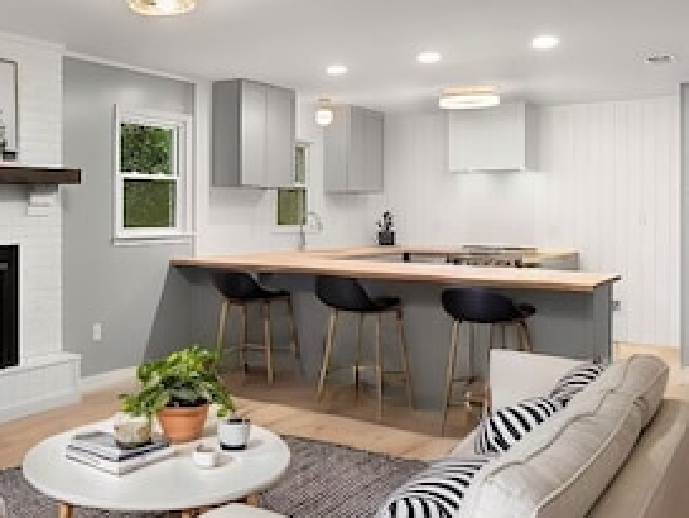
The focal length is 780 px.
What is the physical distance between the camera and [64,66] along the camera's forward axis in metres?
4.92

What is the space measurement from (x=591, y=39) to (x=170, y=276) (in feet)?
11.0

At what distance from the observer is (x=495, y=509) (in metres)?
1.50

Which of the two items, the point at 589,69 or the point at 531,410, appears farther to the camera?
the point at 589,69

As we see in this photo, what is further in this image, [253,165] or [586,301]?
[253,165]

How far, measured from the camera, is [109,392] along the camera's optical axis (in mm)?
5270

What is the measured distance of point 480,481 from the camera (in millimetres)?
1552

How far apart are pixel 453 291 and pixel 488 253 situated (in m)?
3.30

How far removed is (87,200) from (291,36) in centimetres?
181

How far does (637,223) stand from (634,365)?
18.3 feet

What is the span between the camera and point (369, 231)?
9052 mm

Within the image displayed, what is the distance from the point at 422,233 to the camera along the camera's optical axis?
8.98m

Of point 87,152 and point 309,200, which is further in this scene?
point 309,200

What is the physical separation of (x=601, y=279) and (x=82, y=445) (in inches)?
127

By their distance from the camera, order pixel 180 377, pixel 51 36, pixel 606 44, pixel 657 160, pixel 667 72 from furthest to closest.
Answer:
pixel 657 160
pixel 667 72
pixel 606 44
pixel 51 36
pixel 180 377

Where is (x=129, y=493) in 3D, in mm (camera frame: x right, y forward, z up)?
(-669, 2380, -727)

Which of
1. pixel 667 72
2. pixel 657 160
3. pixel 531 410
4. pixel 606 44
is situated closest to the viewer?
pixel 531 410

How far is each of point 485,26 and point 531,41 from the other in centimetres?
60

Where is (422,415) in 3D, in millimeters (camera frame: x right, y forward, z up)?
(432, 5099, -949)

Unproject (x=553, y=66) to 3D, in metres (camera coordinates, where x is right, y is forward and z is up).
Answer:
(1.50, 6.17, 1.44)

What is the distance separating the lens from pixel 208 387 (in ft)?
9.51

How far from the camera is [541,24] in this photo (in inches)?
187

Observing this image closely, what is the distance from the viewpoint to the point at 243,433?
2.83m
